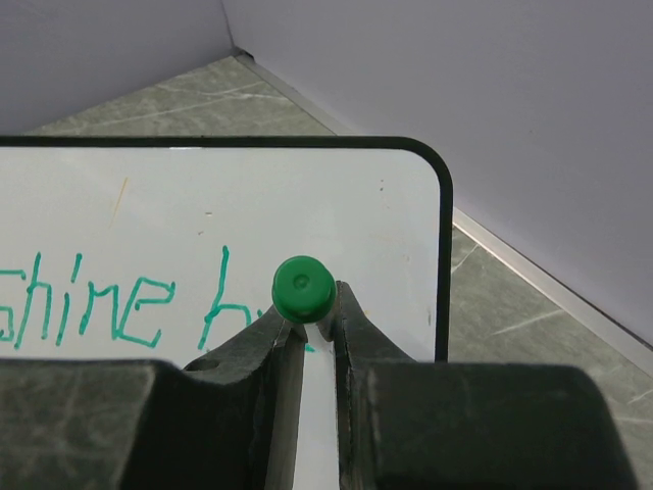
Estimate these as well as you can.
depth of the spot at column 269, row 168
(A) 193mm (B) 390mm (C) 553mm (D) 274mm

(A)

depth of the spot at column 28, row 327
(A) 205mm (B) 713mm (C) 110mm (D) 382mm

(A)

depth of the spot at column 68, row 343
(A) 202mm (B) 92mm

(A)

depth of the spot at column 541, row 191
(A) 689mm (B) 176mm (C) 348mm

(C)

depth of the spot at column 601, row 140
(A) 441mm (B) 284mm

(B)

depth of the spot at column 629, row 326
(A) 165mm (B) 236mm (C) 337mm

(C)

